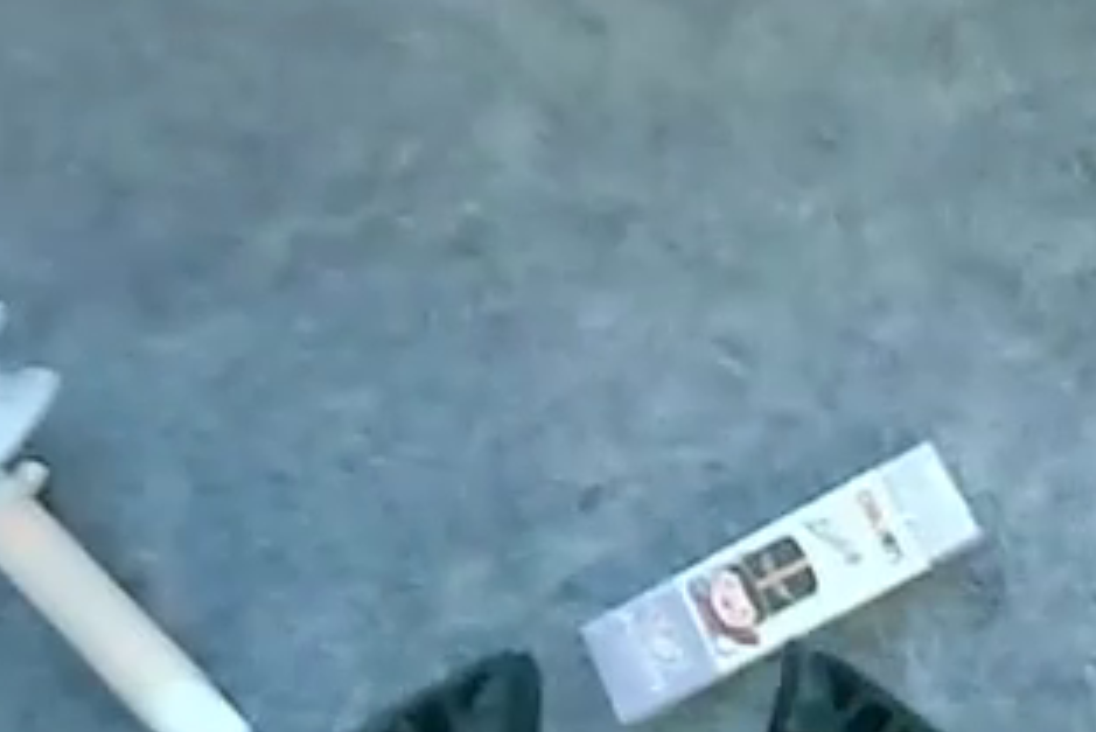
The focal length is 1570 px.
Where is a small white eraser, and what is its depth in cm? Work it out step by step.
Position in the image: (866, 537)
Edge pixels: (605, 677), (957, 489)
Apparent size = √((957 - 605)² + (677 - 489)²) = 399 px
Actual size ≈ 6.0 cm
Depth = focal length · actual size / apparent size = 1570 · 6.0 / 399 = 23.6 cm
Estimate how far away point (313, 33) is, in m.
0.29
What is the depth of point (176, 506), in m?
0.28
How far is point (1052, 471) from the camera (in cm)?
24.1
